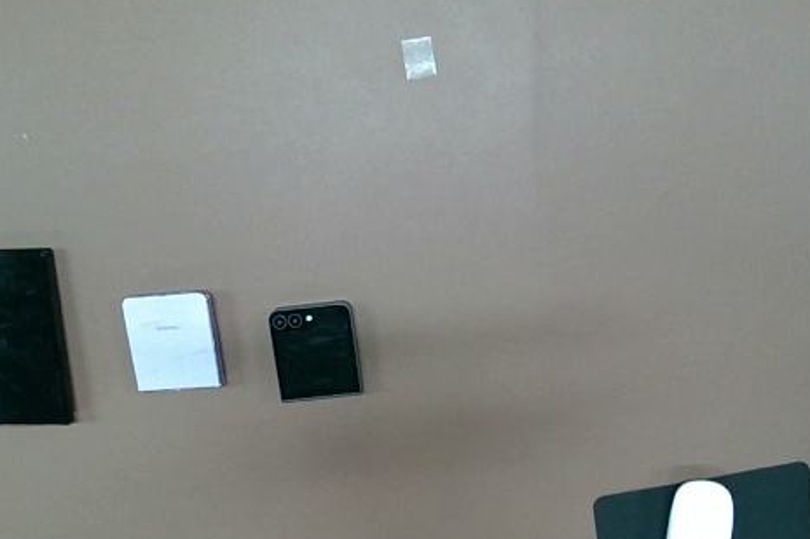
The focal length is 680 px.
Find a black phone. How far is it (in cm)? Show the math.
Pixel: (11, 281)
Edge pixels: (8, 250), (32, 423)
Size in the image = √((32 − 8)² + (423 − 250)²) = 175 px
Real size ≈ 15.4 cm
Depth = focal length × real size / size in the image = 680 × 15.4 / 175 = 59.8 cm
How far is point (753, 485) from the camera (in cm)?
63.3
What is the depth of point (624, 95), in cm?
55.0
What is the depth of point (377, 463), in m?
0.63
